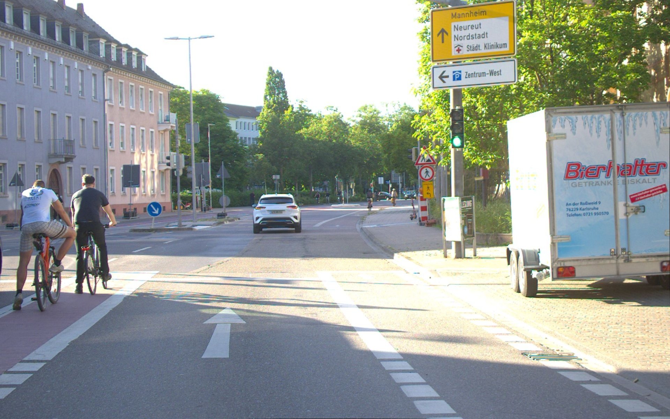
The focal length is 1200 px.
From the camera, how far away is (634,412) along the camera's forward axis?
866cm

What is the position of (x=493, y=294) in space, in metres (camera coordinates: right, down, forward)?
(2.41, 1.33, 17.92)

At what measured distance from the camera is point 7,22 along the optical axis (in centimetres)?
7066

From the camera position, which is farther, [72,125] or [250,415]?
[72,125]

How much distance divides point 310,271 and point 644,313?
408 inches

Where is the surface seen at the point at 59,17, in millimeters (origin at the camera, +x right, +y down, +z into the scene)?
(-18017, -12256, 78737)

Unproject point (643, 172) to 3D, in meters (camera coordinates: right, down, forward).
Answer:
(4.03, -0.42, 15.52)

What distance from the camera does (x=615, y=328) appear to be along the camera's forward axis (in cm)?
1346

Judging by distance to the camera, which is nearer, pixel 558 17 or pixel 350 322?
pixel 350 322

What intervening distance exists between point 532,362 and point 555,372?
732 millimetres

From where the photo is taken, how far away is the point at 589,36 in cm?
2869

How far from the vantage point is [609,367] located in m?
10.9

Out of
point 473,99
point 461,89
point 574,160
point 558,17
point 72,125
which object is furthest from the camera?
point 72,125

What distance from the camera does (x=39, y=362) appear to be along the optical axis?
36.2ft

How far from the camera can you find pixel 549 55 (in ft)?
88.6

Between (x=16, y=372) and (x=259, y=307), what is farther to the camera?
(x=259, y=307)

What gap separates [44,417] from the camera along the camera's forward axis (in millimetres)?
8280

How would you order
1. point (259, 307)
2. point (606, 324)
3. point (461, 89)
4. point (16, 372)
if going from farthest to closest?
point (461, 89)
point (259, 307)
point (606, 324)
point (16, 372)

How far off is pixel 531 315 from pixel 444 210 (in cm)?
2984

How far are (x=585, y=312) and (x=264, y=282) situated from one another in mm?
7138

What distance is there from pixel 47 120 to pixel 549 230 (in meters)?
63.1

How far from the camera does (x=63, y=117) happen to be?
255ft

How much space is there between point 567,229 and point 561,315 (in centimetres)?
122
